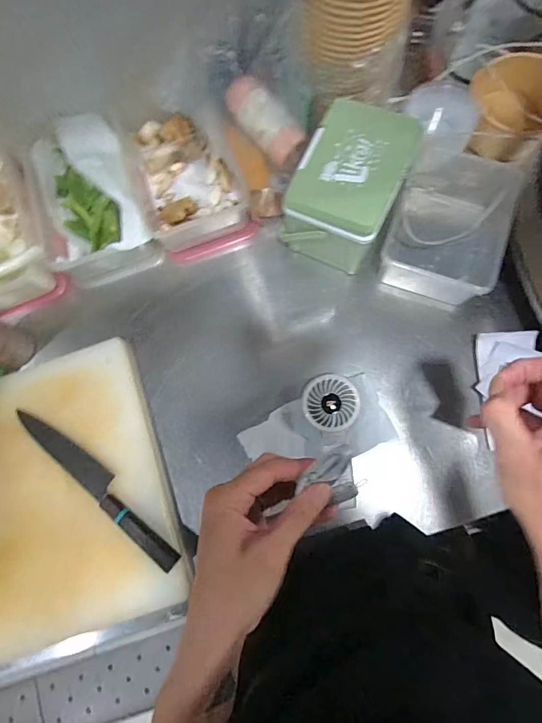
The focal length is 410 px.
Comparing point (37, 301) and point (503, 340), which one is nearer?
point (503, 340)

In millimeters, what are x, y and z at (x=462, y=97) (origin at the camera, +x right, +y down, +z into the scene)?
(275, -380, 583)

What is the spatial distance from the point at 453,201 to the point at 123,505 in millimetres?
689

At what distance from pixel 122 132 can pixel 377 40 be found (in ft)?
1.291

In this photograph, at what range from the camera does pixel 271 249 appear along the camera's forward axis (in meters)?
0.674

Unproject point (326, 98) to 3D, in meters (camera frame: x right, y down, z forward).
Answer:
(0.079, -0.374, 0.576)

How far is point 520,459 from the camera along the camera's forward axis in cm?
28.0

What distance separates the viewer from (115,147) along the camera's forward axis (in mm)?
641

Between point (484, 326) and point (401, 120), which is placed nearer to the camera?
point (401, 120)

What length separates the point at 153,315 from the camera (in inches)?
26.01

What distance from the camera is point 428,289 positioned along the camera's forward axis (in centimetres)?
62.5

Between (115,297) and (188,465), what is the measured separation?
28.5 centimetres

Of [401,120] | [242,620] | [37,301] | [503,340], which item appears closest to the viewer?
[242,620]

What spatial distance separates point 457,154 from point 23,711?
6.165 ft

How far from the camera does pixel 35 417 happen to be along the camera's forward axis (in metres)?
0.608

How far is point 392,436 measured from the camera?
0.573 m

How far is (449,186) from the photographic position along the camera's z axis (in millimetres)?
648

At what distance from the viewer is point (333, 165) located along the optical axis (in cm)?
52.7

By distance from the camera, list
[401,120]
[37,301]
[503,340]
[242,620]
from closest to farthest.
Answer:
[242,620] < [401,120] < [503,340] < [37,301]

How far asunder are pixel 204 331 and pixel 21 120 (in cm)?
42.8

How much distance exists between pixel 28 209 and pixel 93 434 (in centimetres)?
36.4

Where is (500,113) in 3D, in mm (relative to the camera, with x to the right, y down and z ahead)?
(384, -415, 678)

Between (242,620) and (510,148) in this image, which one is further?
(510,148)
